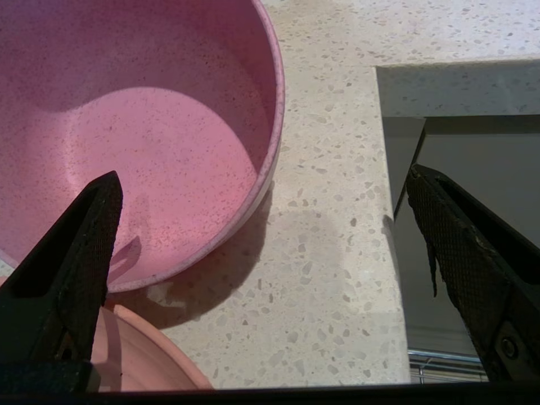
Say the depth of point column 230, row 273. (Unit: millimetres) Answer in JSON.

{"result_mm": 143}

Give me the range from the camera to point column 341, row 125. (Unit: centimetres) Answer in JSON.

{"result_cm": 18.3}

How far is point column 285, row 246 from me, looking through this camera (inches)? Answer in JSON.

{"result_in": 5.8}

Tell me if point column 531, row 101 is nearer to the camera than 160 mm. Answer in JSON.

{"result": false}

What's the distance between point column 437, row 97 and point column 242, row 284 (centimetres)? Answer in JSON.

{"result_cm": 16.0}

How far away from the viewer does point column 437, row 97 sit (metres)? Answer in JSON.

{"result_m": 0.218}

